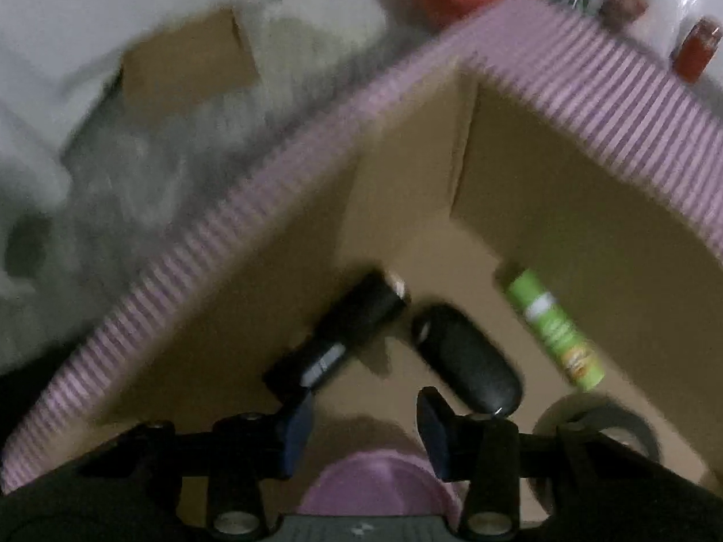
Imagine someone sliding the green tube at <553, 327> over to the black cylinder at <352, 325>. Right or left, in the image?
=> left
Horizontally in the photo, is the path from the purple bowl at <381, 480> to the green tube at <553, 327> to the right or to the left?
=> right
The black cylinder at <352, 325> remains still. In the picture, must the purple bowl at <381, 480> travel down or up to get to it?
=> up
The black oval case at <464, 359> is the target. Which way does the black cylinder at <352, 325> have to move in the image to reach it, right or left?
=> right
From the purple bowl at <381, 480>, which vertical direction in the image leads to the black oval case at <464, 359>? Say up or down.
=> up
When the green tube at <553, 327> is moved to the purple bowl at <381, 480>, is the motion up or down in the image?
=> down
